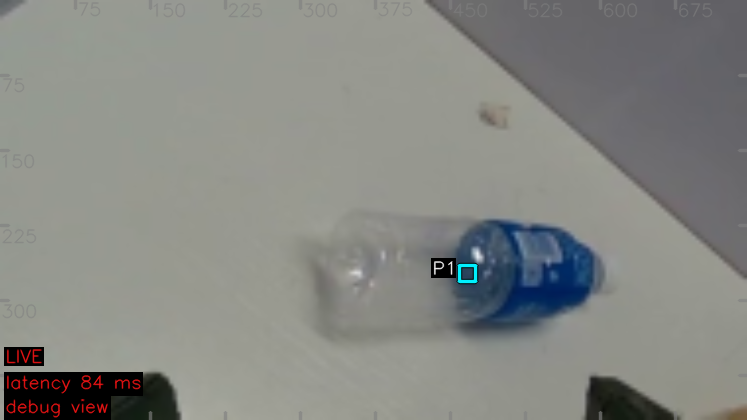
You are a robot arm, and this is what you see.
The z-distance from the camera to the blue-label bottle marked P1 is 18 in.
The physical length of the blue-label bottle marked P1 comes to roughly 7 in.
